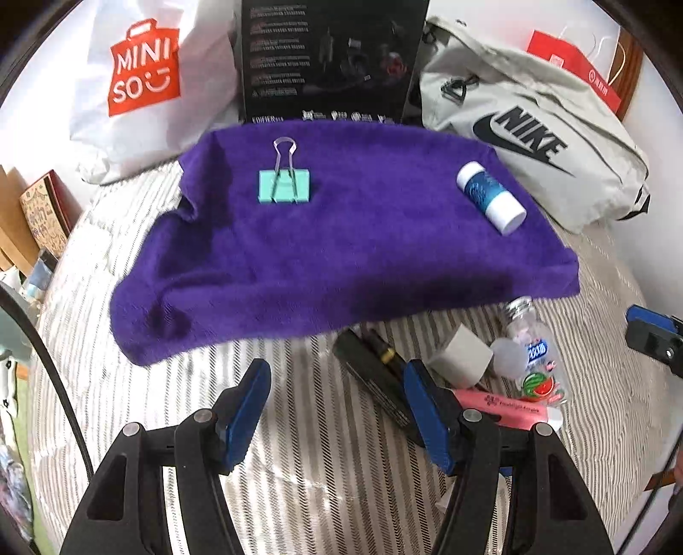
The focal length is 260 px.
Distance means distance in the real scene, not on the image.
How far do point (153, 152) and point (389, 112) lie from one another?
301 mm

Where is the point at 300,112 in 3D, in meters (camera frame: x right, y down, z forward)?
(-0.047, -0.234, 0.271)

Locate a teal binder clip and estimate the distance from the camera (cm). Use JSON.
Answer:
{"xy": [284, 186], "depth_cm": 19.8}

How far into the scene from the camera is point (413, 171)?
248 mm

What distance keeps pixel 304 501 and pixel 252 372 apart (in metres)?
0.081

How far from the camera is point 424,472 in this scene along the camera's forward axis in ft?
0.389

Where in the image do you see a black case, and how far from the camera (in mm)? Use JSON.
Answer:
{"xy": [372, 376], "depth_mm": 131}

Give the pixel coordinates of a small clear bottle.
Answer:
(534, 354)

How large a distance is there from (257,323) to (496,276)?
15.0 centimetres

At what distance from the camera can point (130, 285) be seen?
111 millimetres

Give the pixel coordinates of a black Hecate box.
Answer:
(329,60)

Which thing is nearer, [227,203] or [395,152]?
[227,203]

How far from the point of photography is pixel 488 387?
14.6 cm

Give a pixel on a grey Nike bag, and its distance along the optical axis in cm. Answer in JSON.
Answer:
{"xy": [529, 132], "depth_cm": 20.5}

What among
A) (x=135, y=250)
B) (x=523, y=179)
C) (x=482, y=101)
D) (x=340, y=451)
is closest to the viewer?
(x=340, y=451)

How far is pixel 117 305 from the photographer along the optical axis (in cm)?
10.4

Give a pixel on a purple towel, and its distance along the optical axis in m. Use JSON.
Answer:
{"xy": [342, 239], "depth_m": 0.189}

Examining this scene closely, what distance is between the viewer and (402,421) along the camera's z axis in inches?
4.95

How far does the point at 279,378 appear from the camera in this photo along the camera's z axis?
142mm

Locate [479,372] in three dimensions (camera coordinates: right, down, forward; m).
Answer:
(0.080, 0.042, 0.127)

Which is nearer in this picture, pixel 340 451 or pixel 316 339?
pixel 340 451

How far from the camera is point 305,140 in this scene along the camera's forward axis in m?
0.237

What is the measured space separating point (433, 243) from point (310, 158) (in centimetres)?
14.9
